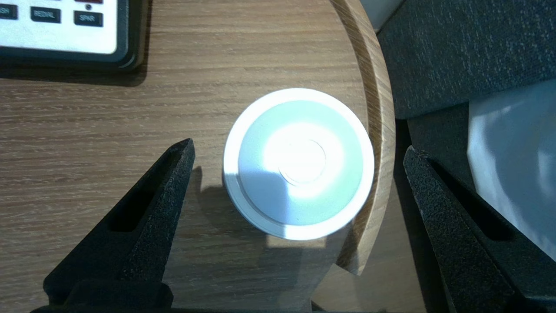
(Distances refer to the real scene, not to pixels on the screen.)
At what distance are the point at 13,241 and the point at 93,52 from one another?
137mm

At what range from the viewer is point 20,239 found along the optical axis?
0.19 m

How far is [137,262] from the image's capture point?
74 mm

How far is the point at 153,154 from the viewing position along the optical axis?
200 millimetres

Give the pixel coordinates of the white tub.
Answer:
[299, 174]

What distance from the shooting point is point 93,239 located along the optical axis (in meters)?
0.07

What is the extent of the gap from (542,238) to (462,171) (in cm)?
14.0

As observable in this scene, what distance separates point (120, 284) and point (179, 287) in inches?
5.82

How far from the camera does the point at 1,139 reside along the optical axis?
194 mm

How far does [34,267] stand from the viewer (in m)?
0.19

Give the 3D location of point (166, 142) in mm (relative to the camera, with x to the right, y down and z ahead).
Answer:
(-80, -13, 201)

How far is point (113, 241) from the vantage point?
73 millimetres

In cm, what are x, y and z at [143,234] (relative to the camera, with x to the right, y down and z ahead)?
(-3.7, 2.0, 7.7)

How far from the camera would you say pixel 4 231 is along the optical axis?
187 millimetres
